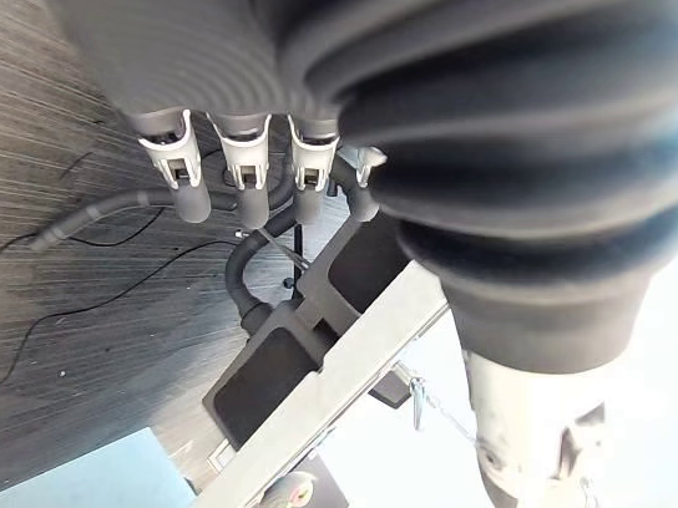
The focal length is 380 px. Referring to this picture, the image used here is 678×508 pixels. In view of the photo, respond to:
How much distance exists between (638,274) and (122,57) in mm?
112

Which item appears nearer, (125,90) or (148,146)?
(125,90)

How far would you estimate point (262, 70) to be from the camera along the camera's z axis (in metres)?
0.076

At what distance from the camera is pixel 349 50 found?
0.203ft

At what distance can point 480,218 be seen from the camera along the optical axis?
6.8cm

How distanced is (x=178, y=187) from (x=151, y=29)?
0.299 ft

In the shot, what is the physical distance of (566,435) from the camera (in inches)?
7.90

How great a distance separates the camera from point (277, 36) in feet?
0.217

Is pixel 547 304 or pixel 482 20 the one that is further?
pixel 547 304

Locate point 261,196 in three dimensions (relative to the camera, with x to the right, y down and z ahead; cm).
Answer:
(-4.0, -3.0, 19.1)

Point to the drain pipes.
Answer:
[236,274]

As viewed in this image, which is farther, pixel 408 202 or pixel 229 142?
pixel 229 142

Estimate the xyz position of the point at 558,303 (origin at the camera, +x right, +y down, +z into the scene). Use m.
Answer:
(0.053, 0.012, 0.091)

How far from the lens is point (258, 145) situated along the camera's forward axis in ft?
0.469

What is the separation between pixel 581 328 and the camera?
117 millimetres

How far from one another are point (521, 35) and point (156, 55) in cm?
6.9

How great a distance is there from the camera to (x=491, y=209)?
65 mm
